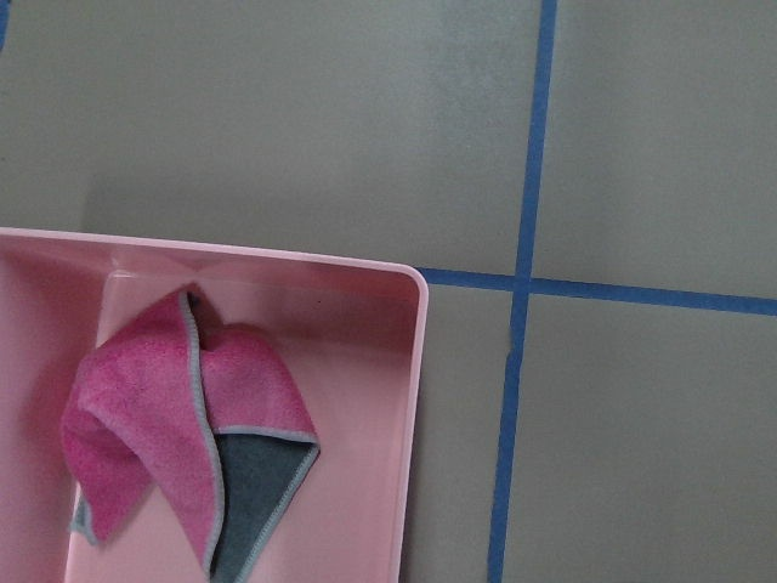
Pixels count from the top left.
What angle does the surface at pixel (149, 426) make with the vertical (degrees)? 28 degrees.
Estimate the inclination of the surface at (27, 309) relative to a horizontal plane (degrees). 87 degrees.
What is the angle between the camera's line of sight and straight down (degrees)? 7 degrees.
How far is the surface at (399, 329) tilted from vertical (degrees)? 89 degrees.
